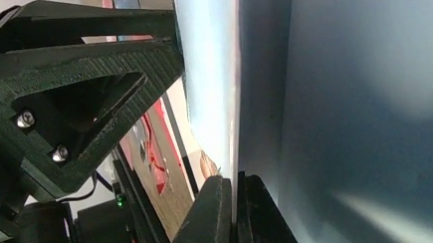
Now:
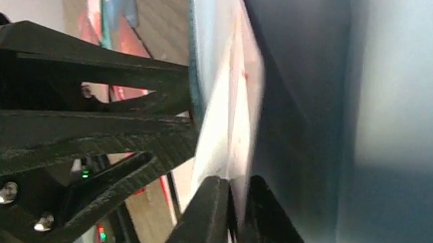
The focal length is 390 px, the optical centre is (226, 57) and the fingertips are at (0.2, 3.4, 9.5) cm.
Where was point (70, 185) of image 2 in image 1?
[83, 132]
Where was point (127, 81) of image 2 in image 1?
[121, 28]
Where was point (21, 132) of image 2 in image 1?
[33, 59]
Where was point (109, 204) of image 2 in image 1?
[114, 134]
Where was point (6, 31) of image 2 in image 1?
[22, 9]
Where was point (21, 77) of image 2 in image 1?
[38, 38]
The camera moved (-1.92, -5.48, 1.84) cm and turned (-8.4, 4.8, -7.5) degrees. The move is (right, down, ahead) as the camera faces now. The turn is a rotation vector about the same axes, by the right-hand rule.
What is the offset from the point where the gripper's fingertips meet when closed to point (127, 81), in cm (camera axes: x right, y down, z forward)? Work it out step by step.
In image 1: (121, 28)
Lens distortion: small
Corrected for the turn = (121, 28) rotated by (8.4, -4.8, 7.5) degrees = (91, -49)
Parallax in y = -49 - 81 = -130 px
Pixels from centre = -49 - 57 = -106 px
Depth = (focal length * move down - pixels from centre * move ahead) / parallax = (390 * (-5.48) - (-106) * 1.84) / (-130) = (-2137.2 - (-195.04)) / (-130) = -1942.16 / (-130) = 14.9 cm
Right of the camera = (x - centre x) * depth / focal length = (127 - 226) * 14.9 / 390 = -3.8 cm
Down from the camera = (y - centre y) * depth / focal length = (81 - 57) * 14.9 / 390 = 0.9 cm
From the fingertips = (right, down, depth) - fingertips = (-3.8, 0.9, 14.9) - (0.2, 3.4, 9.5) = (-4.0, -2.5, 5.4) cm
Between the fingers? no
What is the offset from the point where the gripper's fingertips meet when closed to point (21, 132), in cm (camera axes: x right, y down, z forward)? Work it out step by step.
In image 1: (33, 59)
Lens distortion: small
Corrected for the turn = (33, 59) rotated by (8.4, -4.8, 7.5) degrees = (-8, -29)
Parallax in y = -29 - 132 = -161 px
Pixels from centre = -29 - 57 = -86 px
Depth = (focal length * move down - pixels from centre * move ahead) / parallax = (390 * (-5.48) - (-86) * 1.84) / (-161) = (-2137.2 - (-158.24)) / (-161) = -1978.96 / (-161) = 12.3 cm
Right of the camera = (x - centre x) * depth / focal length = (21 - 226) * 12.3 / 390 = -6.5 cm
Down from the camera = (y - centre y) * depth / focal length = (132 - 57) * 12.3 / 390 = 2.4 cm
From the fingertips = (right, down, depth) - fingertips = (-6.5, 2.4, 12.3) - (0.2, 3.4, 9.5) = (-6.7, -1.0, 2.8) cm
Between the fingers? no
